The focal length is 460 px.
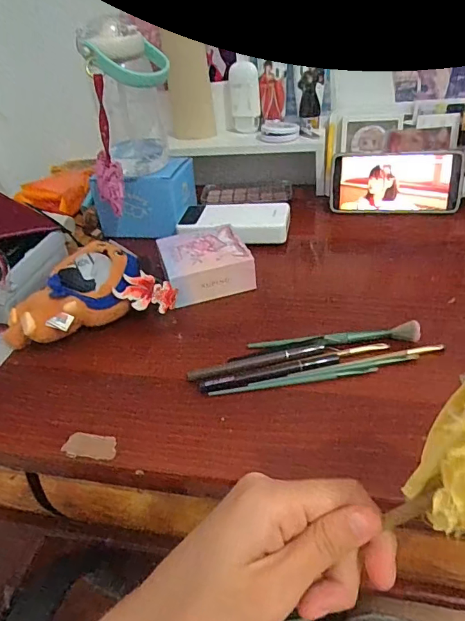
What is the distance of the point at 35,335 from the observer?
425 millimetres

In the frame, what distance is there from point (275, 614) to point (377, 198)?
0.547 meters

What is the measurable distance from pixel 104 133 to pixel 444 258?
0.495m

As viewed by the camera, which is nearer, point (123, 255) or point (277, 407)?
point (277, 407)

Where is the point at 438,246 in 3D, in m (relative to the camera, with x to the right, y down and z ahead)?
(0.297, -0.092, 0.660)

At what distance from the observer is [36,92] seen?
826mm

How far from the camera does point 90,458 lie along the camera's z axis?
0.354m

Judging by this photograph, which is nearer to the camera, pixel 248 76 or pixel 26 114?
pixel 248 76

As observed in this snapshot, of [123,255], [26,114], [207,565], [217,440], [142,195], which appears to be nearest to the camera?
[207,565]

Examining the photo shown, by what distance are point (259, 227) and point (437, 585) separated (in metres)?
0.411

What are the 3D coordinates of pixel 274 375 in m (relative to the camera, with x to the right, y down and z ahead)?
(0.037, 0.057, 0.402)

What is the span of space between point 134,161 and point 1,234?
188mm

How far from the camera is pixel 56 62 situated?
83.1 centimetres

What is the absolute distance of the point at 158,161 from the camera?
1.969 feet

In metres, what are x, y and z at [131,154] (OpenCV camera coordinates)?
(-0.129, -0.199, 0.586)

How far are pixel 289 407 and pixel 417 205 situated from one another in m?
0.379

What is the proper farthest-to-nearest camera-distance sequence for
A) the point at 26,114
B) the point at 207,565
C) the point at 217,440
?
the point at 26,114 → the point at 217,440 → the point at 207,565

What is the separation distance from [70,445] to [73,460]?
12 millimetres

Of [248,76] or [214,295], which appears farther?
[248,76]

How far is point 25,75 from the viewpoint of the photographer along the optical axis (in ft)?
2.627

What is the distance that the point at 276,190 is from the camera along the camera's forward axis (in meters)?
0.709

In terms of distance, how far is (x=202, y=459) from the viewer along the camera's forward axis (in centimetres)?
35.9

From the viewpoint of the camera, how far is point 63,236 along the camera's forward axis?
22.77 inches
